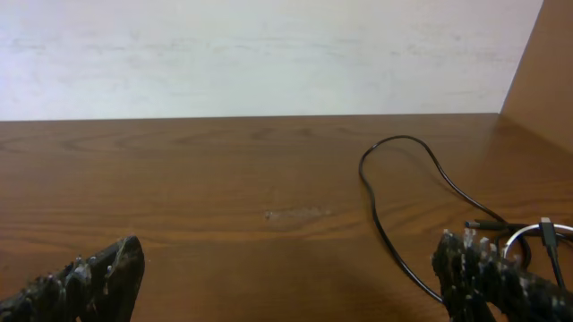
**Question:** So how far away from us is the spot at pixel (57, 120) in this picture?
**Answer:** 58.8 centimetres.

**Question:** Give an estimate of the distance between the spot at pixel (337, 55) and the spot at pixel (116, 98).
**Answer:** 44.8 centimetres.

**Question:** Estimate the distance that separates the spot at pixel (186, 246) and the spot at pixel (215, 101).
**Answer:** 35.7 centimetres.

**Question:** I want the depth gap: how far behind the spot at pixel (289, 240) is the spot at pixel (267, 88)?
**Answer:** 27.0 centimetres.

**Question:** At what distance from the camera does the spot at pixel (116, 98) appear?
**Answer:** 57.7 centimetres.

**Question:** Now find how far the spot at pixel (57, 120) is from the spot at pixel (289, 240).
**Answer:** 56.3 centimetres.

